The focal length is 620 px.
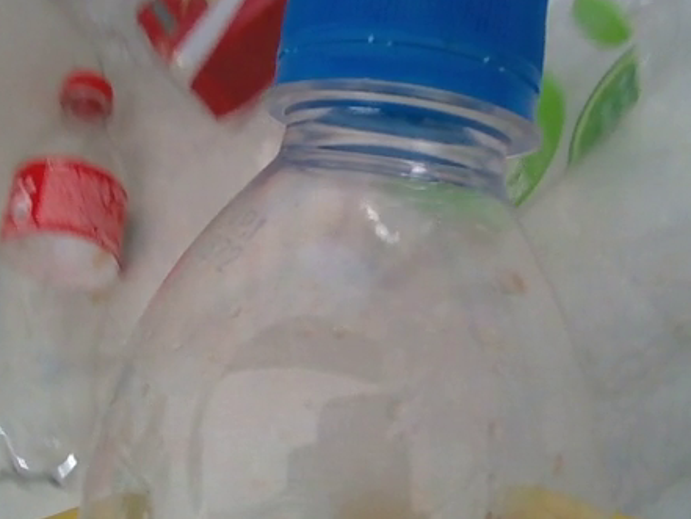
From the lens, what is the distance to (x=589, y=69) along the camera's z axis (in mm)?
216

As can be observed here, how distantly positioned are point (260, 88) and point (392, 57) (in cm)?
26.7

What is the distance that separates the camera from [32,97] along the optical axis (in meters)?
0.368

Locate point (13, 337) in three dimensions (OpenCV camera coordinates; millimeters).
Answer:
(-191, 45, 341)

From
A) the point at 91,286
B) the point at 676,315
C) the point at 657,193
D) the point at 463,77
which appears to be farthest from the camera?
the point at 91,286

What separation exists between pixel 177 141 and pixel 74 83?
0.071m

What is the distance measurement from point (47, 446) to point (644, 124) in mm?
318

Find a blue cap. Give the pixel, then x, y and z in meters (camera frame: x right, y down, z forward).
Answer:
(414,24), at (0.009, -0.031, 0.083)

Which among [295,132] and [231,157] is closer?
[295,132]

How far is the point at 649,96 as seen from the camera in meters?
0.255

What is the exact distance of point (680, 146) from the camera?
241 millimetres

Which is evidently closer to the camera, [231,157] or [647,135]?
[647,135]

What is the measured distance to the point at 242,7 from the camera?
30.4 cm

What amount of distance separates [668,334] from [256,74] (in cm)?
23.0

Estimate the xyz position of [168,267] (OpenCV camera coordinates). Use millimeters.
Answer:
(-96, 4, 329)

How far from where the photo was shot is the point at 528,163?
224 mm

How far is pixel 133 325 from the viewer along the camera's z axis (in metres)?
0.320

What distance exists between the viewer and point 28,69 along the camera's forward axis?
36.7 cm
